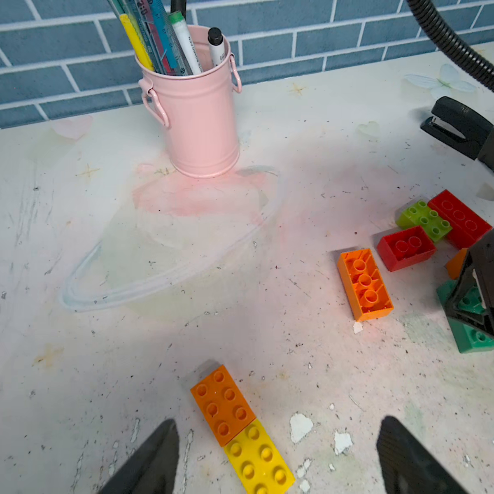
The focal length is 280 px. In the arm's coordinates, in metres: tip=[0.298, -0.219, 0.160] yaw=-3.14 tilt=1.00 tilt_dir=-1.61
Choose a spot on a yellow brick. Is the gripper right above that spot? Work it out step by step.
Yellow brick: pixel (260, 462)
Spot straight below the gripper: (268, 430)
Offset right in the image ≈ -0.005 m
Offset up in the image ≈ -0.019 m
Image right, in the arm's axes = (cos(yaw), sin(yaw)) = (cos(-3.14), sin(-3.14)) = (-1.000, -0.002)
Image up, in the arm's axes = (-sin(yaw), cos(yaw)) = (0.002, -1.000)
Move = offset right × image right + offset up × image up = -0.005 × (-1.000, -0.002) + (-0.019) × (0.002, -1.000) = (0.005, 0.019) m
Goal = tip + move = (0.298, -0.219) + (0.005, 0.019) = (0.303, -0.200) m
Length of the move = √(0.005² + 0.019²) = 0.01965 m
Lined up (within 0.02 m)? 0.01965 < 0.02, so yes
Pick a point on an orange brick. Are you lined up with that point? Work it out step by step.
Orange brick: pixel (221, 402)
Spot straight below the gripper: (268, 430)
Offset right in the image ≈ -0.037 m
Offset up in the image ≈ 0.018 m
Image right, in the arm's axes = (cos(yaw), sin(yaw)) = (cos(-3.14), sin(-3.14)) = (-1.000, -0.002)
Image up, in the arm's axes = (-sin(yaw), cos(yaw)) = (0.002, -1.000)
Move = offset right × image right + offset up × image up = -0.037 × (-1.000, -0.002) + 0.018 × (0.002, -1.000) = (0.037, -0.018) m
Goal = tip + move = (0.298, -0.219) + (0.037, -0.018) = (0.335, -0.237) m
Length of the move = √(0.037² + (-0.018)²) = 0.041 m
Lined up (within 0.02 m)? 0.041 ≥ 0.02, so no
